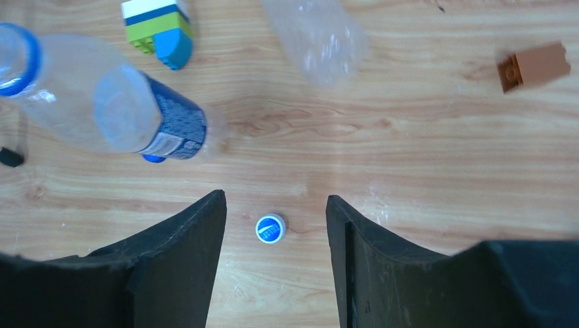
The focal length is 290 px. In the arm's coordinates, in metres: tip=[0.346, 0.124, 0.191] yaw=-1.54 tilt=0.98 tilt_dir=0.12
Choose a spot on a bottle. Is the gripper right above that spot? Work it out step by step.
Bottle: pixel (107, 108)
Where the gripper would land: (305, 194)
Gap right in the picture ≈ -0.089 m
Gap up in the picture ≈ 0.048 m
Picture right, in the arm's axes = (cos(yaw), sin(yaw)) = (cos(-1.54), sin(-1.54)) = (0.031, -1.000)
Picture up, in the arm's axes = (-sin(yaw), cos(yaw)) = (1.000, 0.031)
Move = gap right × picture right + gap up × picture up = -0.089 × (0.031, -1.000) + 0.048 × (1.000, 0.031) = (0.045, 0.090) m
Target = tip + move = (0.346, 0.124) + (0.045, 0.090) = (0.391, 0.214) m
Distance to move = √(0.045² + 0.090²) = 0.101 m
Lined up (within 0.02 m)? 0.101 ≥ 0.02, so no
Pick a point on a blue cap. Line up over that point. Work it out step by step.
Blue cap: pixel (22, 82)
Where the gripper would land: (305, 194)
Gap right in the picture ≈ -0.098 m
Gap up in the picture ≈ 0.049 m
Picture right, in the arm's axes = (cos(yaw), sin(yaw)) = (cos(-1.54), sin(-1.54)) = (0.031, -1.000)
Picture up, in the arm's axes = (-sin(yaw), cos(yaw)) = (1.000, 0.031)
Move = gap right × picture right + gap up × picture up = -0.098 × (0.031, -1.000) + 0.049 × (1.000, 0.031) = (0.046, 0.100) m
Target = tip + move = (0.346, 0.124) + (0.046, 0.100) = (0.392, 0.224) m
Distance to move = √(0.046² + 0.100²) = 0.110 m
Lined up before the move (within 0.02 m)? 0.110 ≥ 0.02, so no
